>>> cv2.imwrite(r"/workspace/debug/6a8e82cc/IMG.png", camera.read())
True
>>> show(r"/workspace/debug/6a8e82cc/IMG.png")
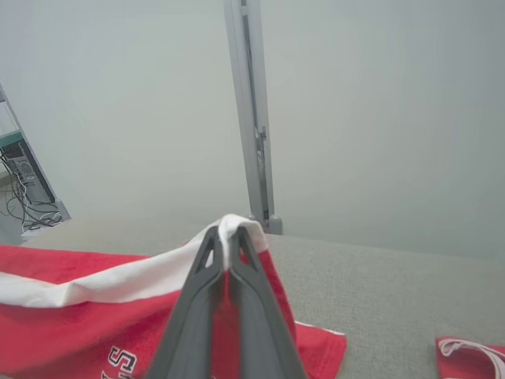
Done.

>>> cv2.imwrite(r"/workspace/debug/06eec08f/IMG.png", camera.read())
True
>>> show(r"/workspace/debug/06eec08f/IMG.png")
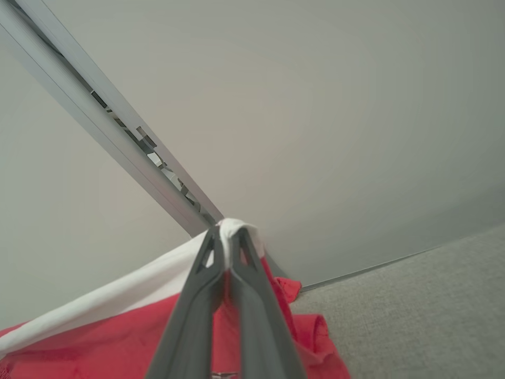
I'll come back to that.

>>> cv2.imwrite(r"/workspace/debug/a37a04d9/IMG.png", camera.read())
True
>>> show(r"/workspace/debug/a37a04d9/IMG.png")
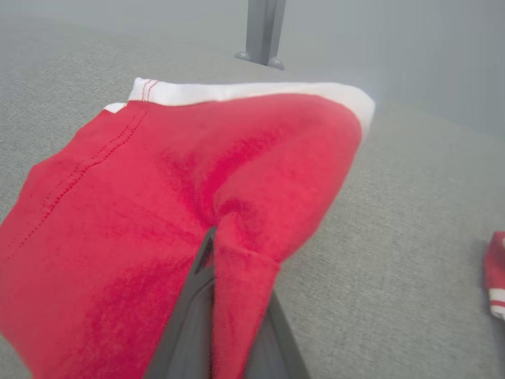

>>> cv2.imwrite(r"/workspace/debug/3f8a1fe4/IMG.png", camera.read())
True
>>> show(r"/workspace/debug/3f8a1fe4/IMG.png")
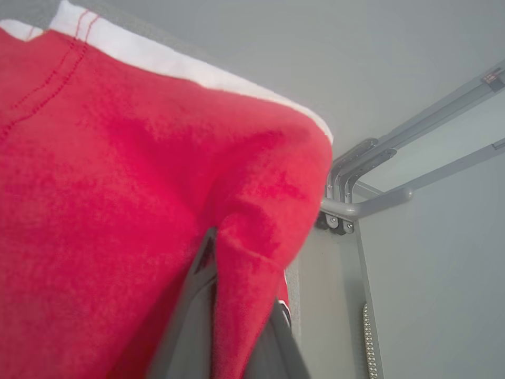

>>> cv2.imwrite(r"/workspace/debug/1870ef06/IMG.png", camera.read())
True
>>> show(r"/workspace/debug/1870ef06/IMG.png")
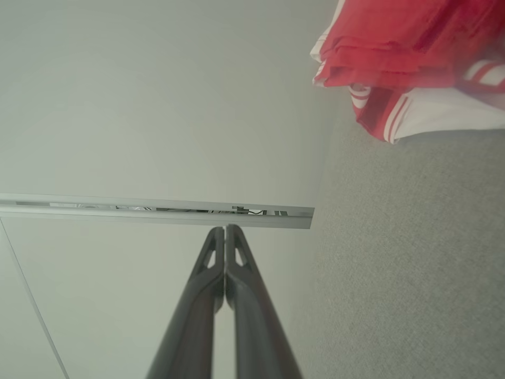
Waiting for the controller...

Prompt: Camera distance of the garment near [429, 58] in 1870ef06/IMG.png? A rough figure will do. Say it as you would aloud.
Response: thirteen centimetres

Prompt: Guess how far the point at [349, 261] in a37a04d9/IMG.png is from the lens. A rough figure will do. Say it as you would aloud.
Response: sixteen centimetres

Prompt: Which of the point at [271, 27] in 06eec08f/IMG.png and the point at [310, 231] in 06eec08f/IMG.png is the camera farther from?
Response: the point at [310, 231] in 06eec08f/IMG.png

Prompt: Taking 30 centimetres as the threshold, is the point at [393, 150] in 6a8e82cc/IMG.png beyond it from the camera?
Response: yep

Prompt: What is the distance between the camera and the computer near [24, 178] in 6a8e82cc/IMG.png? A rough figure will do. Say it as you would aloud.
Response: one hundred twenty centimetres

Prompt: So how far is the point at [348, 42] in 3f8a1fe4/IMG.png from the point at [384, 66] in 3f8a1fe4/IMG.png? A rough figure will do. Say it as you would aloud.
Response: nine centimetres

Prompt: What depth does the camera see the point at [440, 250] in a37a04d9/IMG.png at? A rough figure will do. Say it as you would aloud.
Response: eighteen centimetres

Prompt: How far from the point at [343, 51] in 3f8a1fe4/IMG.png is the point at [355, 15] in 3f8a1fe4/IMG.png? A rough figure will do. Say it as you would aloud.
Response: seven centimetres

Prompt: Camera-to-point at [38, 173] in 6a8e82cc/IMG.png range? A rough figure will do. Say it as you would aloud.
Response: one hundred nineteen centimetres

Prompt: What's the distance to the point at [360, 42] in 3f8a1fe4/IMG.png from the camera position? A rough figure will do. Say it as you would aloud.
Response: forty-eight centimetres

